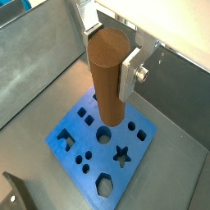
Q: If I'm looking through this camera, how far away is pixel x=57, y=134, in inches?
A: ~14.4 in
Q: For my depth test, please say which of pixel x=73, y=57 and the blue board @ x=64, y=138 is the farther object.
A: pixel x=73, y=57
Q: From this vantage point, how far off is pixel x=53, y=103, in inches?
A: ~18.6 in
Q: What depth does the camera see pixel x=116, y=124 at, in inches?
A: ~7.3 in
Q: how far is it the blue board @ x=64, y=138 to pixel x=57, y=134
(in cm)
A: ~3.4 cm
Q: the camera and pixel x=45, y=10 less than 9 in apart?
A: no
